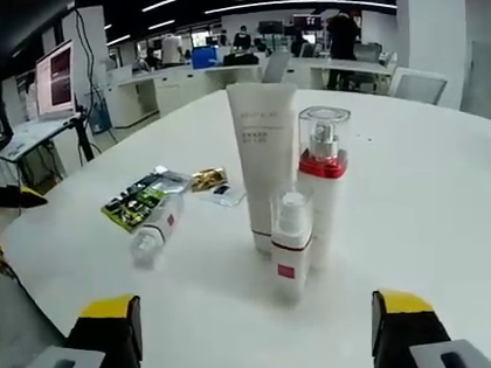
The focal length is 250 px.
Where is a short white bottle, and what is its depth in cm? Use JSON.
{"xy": [291, 200], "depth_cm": 17.3}
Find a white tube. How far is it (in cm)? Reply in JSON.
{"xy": [261, 105], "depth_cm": 19.9}
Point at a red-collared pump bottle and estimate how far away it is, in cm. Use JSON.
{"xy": [323, 124], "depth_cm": 18.1}
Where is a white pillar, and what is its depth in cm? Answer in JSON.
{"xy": [440, 33], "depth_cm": 169.9}
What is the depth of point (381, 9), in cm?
424.0
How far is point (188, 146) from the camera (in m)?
0.591
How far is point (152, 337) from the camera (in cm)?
19.9
